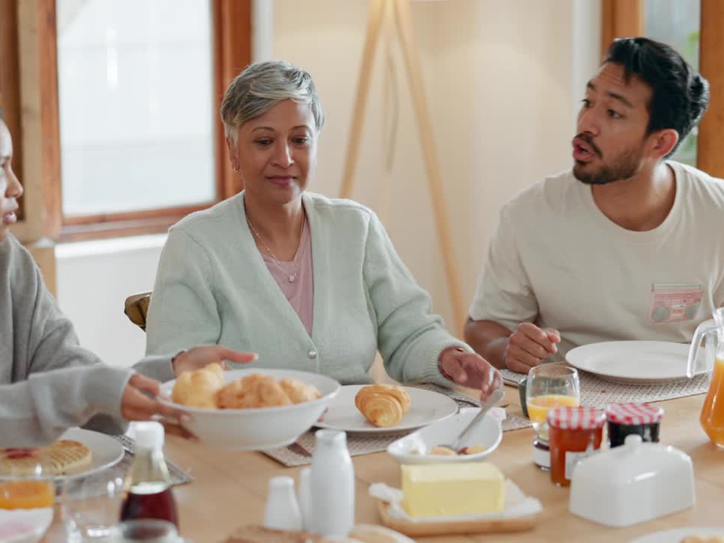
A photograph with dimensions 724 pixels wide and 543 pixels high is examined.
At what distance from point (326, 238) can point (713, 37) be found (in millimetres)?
1656

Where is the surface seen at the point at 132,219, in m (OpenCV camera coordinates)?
(-0.81, -0.18, 3.87)

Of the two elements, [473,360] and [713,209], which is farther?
[713,209]

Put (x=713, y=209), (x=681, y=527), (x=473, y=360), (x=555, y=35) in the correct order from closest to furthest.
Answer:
(x=681, y=527) → (x=473, y=360) → (x=713, y=209) → (x=555, y=35)

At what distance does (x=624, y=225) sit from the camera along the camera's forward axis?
2433mm

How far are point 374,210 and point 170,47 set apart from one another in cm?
92

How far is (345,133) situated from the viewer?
152 inches

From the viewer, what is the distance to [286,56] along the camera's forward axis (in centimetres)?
376

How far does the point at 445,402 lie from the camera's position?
1802mm

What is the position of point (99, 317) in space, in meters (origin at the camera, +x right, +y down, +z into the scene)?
(-0.88, 0.15, 3.67)

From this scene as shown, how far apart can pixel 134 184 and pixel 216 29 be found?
2.04ft

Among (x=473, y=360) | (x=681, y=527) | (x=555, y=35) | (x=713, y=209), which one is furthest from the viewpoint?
(x=555, y=35)

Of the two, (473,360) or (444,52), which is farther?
(444,52)

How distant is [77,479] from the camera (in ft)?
4.06

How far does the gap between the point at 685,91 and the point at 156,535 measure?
181 centimetres

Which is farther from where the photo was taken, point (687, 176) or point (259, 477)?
point (687, 176)

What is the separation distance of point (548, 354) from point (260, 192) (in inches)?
24.7

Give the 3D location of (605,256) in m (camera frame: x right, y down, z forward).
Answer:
(0.52, -0.03, 2.38)

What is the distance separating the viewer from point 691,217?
7.92 ft

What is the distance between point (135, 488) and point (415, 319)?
1038 millimetres

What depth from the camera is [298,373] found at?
1625 mm

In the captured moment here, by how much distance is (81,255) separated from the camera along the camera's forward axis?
360 centimetres

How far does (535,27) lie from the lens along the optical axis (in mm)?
3591
